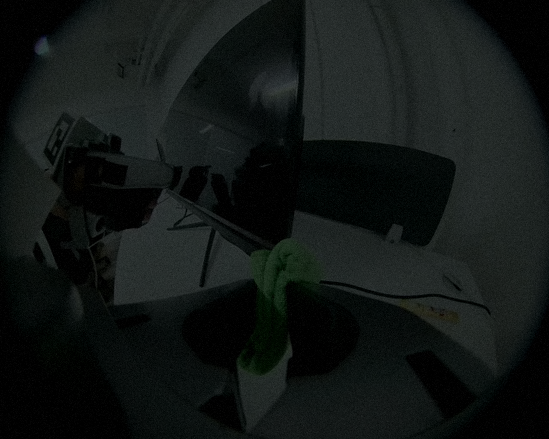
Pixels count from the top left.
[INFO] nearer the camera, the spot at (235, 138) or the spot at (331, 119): The spot at (235, 138).
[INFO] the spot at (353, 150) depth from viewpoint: 28.7 centimetres.
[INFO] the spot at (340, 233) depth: 36.0 centimetres.
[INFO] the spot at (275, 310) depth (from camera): 8.9 centimetres.
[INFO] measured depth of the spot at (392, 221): 28.9 centimetres.
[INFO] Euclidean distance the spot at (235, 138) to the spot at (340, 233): 35.9 centimetres.
